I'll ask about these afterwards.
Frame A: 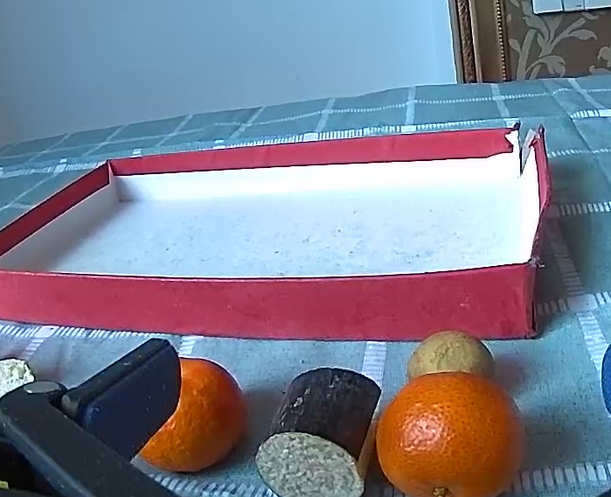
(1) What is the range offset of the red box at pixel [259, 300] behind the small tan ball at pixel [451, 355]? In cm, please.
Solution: The red box at pixel [259, 300] is 5.6 centimetres farther back.
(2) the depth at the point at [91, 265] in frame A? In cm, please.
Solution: Looks like 39.5 centimetres.
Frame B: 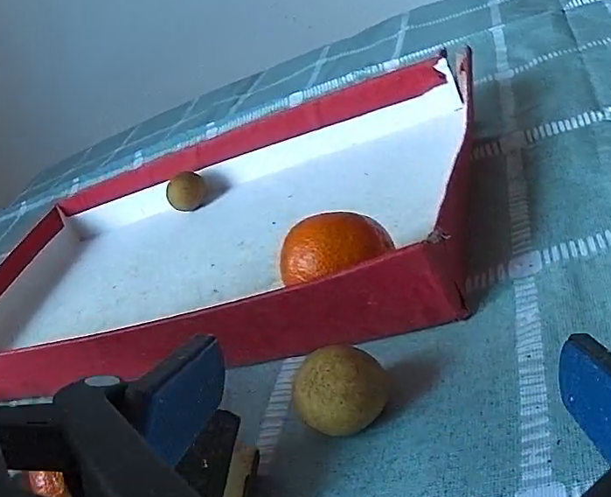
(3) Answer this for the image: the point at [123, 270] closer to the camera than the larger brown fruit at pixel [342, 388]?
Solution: no
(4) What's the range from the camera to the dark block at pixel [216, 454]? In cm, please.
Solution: Its depth is about 17.9 centimetres.
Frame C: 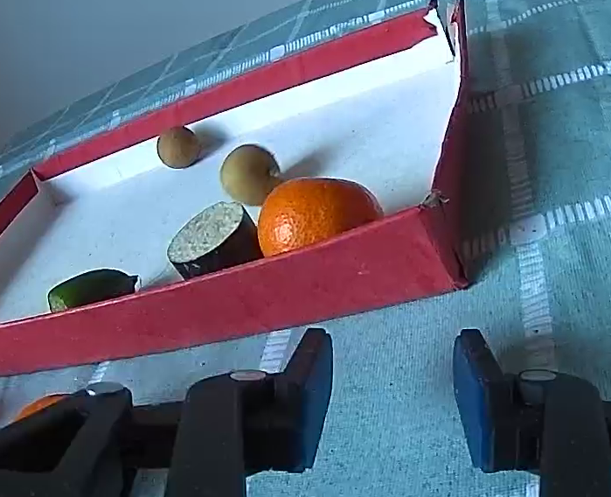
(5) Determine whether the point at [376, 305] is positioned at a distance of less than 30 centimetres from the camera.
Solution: yes
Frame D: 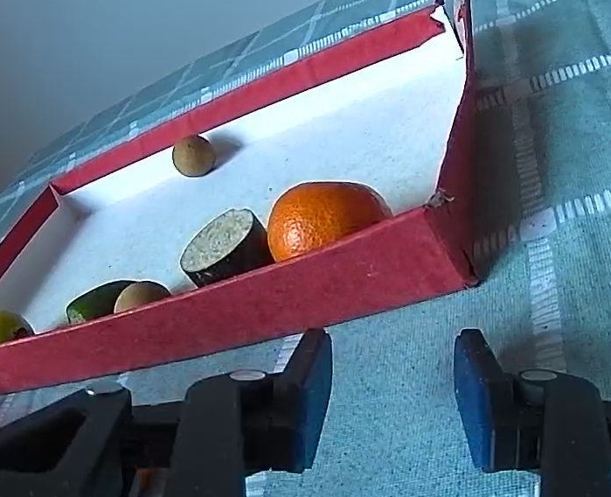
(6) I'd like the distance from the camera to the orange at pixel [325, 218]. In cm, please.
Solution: Roughly 20.9 centimetres.
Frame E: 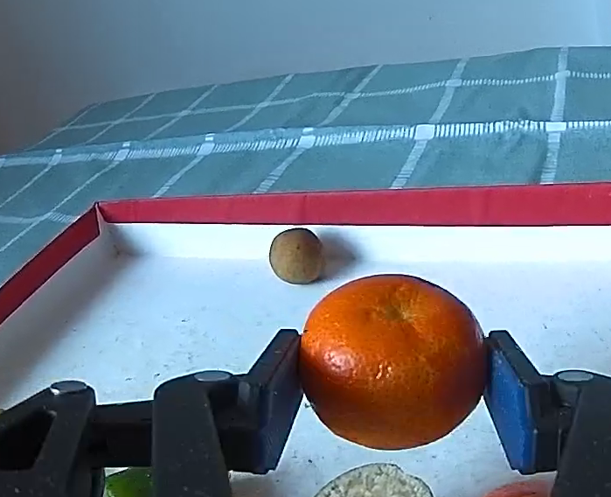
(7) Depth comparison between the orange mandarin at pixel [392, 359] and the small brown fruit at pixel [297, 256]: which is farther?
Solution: The more distant is the small brown fruit.
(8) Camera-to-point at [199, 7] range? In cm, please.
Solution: Maybe 81.7 centimetres.
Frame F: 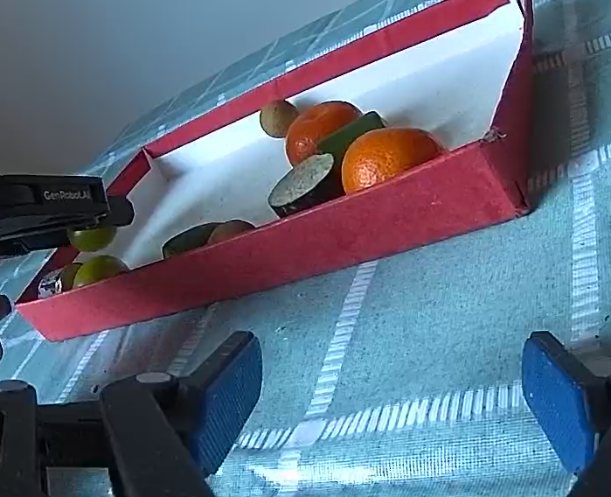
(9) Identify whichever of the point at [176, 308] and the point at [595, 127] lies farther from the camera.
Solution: The point at [176, 308] is further away.
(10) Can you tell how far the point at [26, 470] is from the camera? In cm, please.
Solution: I'd estimate 7.0 centimetres.
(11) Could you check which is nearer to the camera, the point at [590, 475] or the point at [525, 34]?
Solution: The point at [590, 475] is closer.
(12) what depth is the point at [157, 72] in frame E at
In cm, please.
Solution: 87.3 centimetres or so.
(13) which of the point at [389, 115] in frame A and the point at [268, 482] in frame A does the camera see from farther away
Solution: The point at [389, 115] in frame A is the farther one.
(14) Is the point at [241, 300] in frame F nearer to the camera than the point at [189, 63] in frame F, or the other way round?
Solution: The point at [241, 300] in frame F, it seems.
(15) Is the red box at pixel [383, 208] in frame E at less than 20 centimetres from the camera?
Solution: no
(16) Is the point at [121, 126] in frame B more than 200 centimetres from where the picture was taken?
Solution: no
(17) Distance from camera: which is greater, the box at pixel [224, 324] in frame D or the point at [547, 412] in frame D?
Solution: The box at pixel [224, 324] in frame D.
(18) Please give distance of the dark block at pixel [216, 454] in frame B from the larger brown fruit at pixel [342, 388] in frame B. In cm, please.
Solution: It's about 4.2 centimetres.
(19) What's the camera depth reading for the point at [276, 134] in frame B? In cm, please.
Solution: Roughly 40.4 centimetres.
